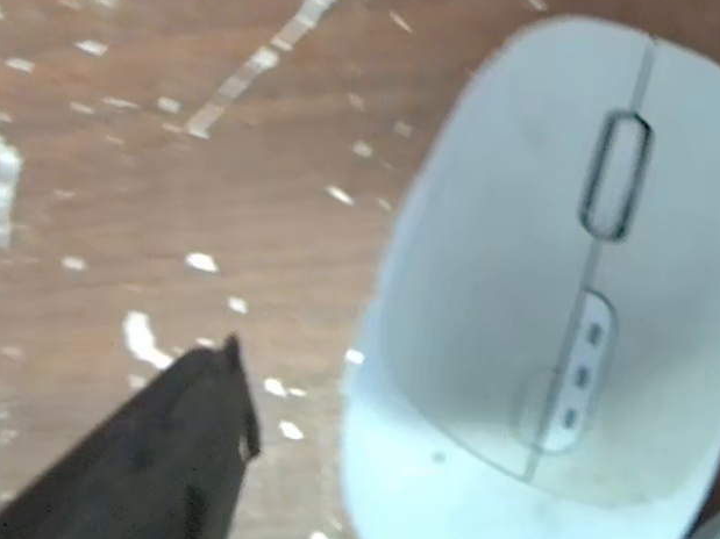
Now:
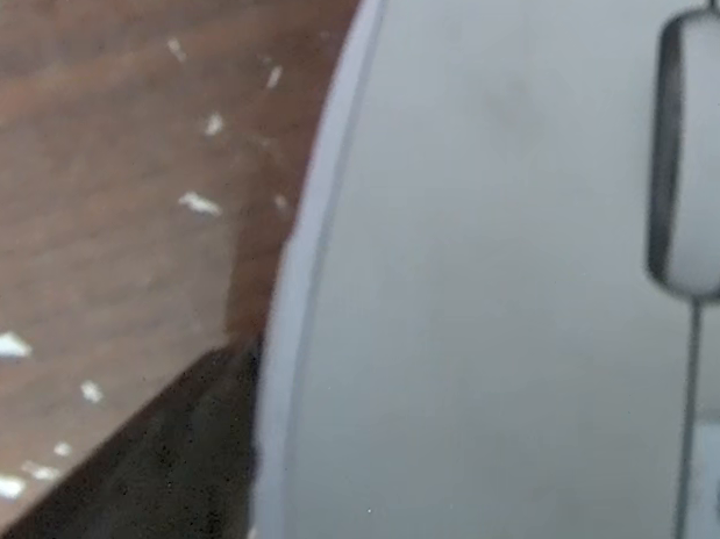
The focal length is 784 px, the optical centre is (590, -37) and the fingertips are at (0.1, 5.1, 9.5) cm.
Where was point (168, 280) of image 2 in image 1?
[305, 239]
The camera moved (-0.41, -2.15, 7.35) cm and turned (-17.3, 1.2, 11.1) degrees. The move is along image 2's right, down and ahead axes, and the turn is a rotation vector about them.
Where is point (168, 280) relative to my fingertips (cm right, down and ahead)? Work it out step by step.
Same point in image 1: (305, 239)
Lens distortion: small
Without the rotation = (305, 239) rotated by (17.3, -1.2, -11.1) degrees = (339, 41)
Disparity in y = 41 - 280 = -239 px
Pixels from centre = 41 - (-37) = 78 px
Depth = (focal length × move down - pixels from centre × move ahead) / disparity = (784 × (-2.15) - 78 × 7.35) / (-239) = (-1685.6 - 573.3) / (-239) = -2258.9 / (-239) = 9.5 cm
Right of the camera ≈ -5.1 cm
Down from the camera ≈ 3.6 cm
Offset = (right, down, depth) - fingertips = (-5.1, 3.6, 9.5) - (0.1, 5.1, 9.5) = (-5.2, -1.5, 0.0) cm
Between the fingers? no
